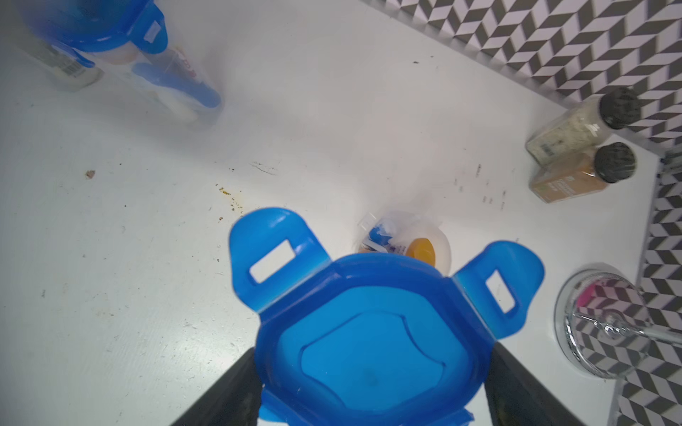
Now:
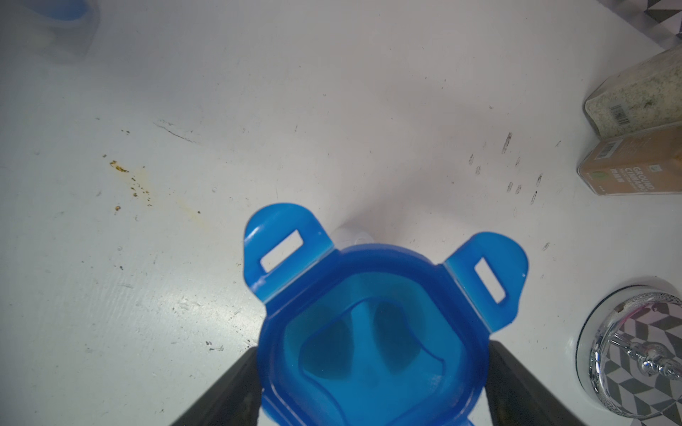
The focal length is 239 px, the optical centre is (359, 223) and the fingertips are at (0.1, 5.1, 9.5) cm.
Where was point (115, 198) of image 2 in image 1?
[219, 211]
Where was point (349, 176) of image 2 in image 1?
[374, 196]
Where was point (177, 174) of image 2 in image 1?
[261, 195]
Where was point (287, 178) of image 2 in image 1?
[333, 197]
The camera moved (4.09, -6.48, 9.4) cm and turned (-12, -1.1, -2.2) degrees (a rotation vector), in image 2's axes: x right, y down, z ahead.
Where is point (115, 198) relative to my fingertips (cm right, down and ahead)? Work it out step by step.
Same point in image 1: (219, 211)
Lens distortion: small
Corrected for the turn = (219, 211) rotated by (12, 1.1, 2.2) degrees = (222, 154)
Shift in x = 222 - 115 = 107 px
Pixels from centre = 222 - 359 = -137 px
Depth = (focal length × move right - pixels from centre × move ahead) / shift = (239 × 4.09 - (-137) × 9.4) / 107 = (977.51 - (-1287.8)) / 107 = 2265.31 / 107 = 21.2 cm
Right of the camera ≈ -21.9 cm
Down from the camera ≈ -2.1 cm
Offset = (right, down, depth) - fingertips = (-21.9, -2.1, 21.2) - (0.1, 5.1, 9.5) = (-22.0, -7.2, 11.7) cm
Between the fingers? no
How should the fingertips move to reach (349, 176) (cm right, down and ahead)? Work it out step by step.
Same point in image 1: (374, 196)
Lens distortion: small
Corrected for the turn = (374, 196) rotated by (12, 1.1, 2.2) degrees = (382, 144)
Shift in x = 382 - 349 = 33 px
Pixels from centre = 382 - 359 = 23 px
Depth = (focal length × move right - pixels from centre × move ahead) / shift = (239 × 4.09 - 23 × 9.4) / 33 = (977.51 - 216.2) / 33 = 761.31 / 33 = 23.1 cm
Right of the camera ≈ -1.0 cm
Down from the camera ≈ -4.2 cm
Offset = (right, down, depth) - fingertips = (-1.0, -4.2, 23.1) - (0.1, 5.1, 9.5) = (-1.1, -9.3, 13.6) cm
Between the fingers? no
